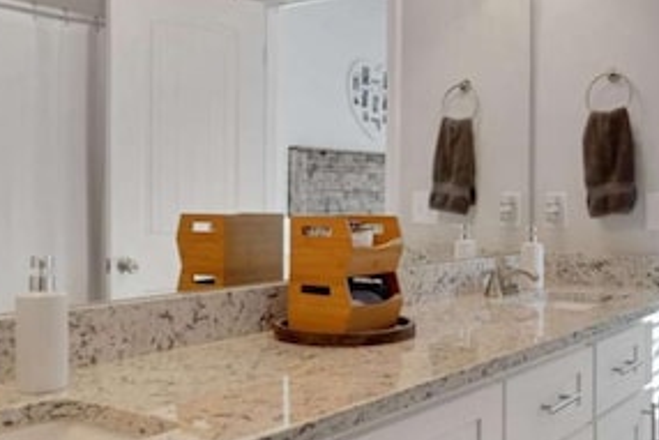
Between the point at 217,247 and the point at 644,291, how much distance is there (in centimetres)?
139

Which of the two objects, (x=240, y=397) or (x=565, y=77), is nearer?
(x=240, y=397)

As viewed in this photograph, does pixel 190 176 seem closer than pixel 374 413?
No

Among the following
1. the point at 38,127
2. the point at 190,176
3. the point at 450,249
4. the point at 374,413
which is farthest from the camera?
the point at 450,249

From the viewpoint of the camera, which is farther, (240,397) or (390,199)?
(390,199)

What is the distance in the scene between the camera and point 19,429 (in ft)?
3.72

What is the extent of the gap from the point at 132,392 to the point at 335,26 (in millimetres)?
1170

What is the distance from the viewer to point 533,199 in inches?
108

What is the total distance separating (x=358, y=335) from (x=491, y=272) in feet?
3.13

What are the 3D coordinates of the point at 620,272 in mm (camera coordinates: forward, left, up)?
(2533, -948, -173)

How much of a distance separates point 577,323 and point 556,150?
3.58ft

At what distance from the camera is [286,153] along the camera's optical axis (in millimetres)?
1867

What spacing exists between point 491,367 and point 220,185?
0.69 meters

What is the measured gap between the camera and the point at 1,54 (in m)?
1.36

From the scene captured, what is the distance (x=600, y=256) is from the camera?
2605 mm

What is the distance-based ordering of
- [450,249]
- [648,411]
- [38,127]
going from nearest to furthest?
[38,127] → [648,411] → [450,249]

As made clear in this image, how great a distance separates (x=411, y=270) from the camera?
88.3 inches

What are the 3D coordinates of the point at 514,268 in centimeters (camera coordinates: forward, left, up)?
(246, -58, -15)

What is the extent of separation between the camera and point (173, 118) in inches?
65.5

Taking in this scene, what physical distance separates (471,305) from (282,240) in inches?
25.6

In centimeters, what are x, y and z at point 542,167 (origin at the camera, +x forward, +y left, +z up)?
(273, -74, 18)

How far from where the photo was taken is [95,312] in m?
1.44

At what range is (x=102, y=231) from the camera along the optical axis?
1510 mm
